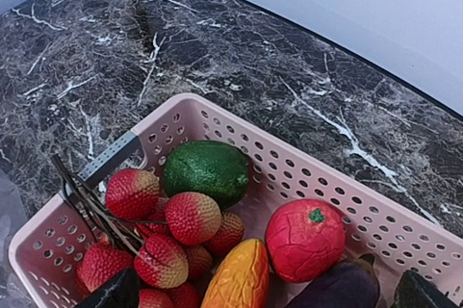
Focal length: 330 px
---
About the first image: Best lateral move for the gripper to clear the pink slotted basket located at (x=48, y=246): right.
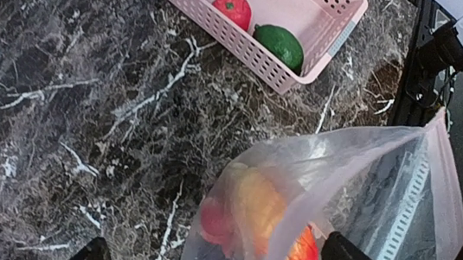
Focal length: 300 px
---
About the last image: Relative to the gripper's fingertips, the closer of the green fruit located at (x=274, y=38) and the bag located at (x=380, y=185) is the green fruit.
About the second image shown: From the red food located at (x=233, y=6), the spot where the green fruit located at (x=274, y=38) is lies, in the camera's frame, 5.3 centimeters to the right, 4.7 centimeters down and 1.2 centimeters back.
